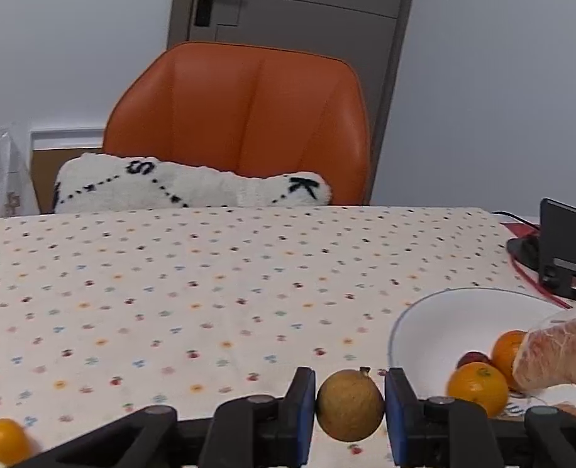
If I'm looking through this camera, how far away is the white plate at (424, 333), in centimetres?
Close to 30.5 centimetres.
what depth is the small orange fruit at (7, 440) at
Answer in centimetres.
About 19.4 centimetres.
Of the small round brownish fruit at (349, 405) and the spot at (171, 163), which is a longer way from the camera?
The spot at (171, 163), it's more distant.
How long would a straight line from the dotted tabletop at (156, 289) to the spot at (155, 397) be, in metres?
My estimate is 0.120 metres.
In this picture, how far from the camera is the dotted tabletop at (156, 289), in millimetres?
369 millimetres or so.
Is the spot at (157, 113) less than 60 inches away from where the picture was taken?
Yes.
